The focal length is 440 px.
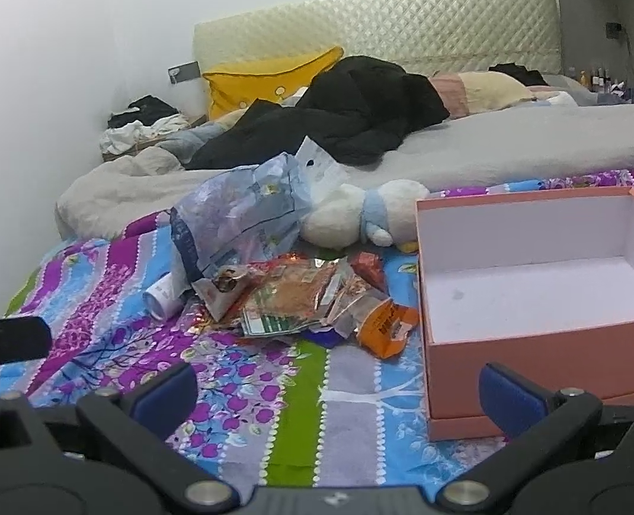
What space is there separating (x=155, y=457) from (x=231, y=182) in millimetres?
655

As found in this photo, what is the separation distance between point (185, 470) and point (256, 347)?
50.1 cm

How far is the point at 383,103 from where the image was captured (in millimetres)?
1084

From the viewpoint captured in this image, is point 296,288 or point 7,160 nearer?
point 296,288

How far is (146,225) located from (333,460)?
0.670 meters

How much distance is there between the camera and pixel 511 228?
57.5 centimetres

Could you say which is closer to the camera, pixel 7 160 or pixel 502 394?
pixel 502 394

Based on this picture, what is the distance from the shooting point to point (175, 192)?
98.4 cm

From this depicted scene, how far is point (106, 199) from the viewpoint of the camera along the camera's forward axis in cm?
99.6

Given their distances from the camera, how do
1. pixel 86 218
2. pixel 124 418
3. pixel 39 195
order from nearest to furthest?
1. pixel 124 418
2. pixel 86 218
3. pixel 39 195

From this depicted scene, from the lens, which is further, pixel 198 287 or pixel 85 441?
pixel 198 287

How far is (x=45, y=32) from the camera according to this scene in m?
1.395

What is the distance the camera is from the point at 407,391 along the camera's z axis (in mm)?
440

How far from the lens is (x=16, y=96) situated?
1256mm

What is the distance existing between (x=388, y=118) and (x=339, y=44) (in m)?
1.044

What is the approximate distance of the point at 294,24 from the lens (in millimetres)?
1886

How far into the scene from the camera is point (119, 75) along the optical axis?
2041mm

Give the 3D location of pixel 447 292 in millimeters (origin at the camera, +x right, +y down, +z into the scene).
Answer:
(177, 48, 579)

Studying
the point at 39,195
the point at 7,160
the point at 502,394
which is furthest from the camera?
the point at 39,195

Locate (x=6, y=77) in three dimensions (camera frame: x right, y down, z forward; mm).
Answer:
(-1121, -641, 1188)

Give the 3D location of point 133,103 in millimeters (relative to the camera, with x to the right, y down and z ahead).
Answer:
(-1013, -842, 2169)

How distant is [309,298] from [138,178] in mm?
704

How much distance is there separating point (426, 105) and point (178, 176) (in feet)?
2.137
